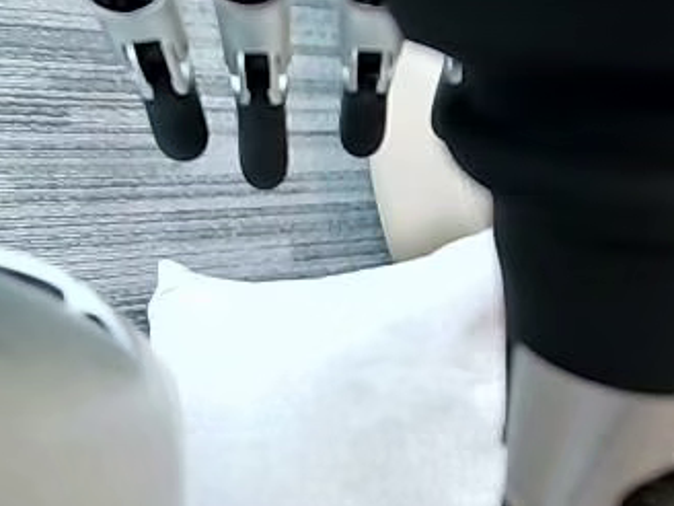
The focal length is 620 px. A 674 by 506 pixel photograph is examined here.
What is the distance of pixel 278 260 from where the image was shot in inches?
24.56

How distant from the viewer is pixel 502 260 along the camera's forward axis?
0.237 feet

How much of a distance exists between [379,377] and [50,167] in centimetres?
37.4

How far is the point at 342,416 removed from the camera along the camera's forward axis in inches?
13.94

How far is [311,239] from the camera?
25.34 inches

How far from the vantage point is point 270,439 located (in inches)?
15.13

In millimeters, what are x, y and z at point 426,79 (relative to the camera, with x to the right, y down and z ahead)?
(73, -141, 513)

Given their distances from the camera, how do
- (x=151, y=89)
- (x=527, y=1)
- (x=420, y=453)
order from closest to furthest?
(x=527, y=1) < (x=151, y=89) < (x=420, y=453)

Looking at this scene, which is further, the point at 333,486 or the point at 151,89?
the point at 333,486

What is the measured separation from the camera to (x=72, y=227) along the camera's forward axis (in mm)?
547

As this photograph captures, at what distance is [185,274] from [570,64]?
52.5 centimetres

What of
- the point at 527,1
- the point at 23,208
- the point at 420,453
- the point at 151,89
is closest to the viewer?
the point at 527,1

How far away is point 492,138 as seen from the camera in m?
0.06

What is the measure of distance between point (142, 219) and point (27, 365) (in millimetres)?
444

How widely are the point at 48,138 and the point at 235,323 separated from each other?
27.9 cm

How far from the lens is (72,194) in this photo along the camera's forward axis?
553mm

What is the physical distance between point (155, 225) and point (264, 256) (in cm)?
10.9

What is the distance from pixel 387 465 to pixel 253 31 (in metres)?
0.27

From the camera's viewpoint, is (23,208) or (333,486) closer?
(333,486)

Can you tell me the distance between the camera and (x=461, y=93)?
67 mm

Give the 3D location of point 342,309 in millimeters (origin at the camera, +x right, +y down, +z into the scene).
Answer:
(3, 32, 352)

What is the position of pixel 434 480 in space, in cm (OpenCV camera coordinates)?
(5.4, 12.4, 33.3)

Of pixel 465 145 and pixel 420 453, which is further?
pixel 420 453
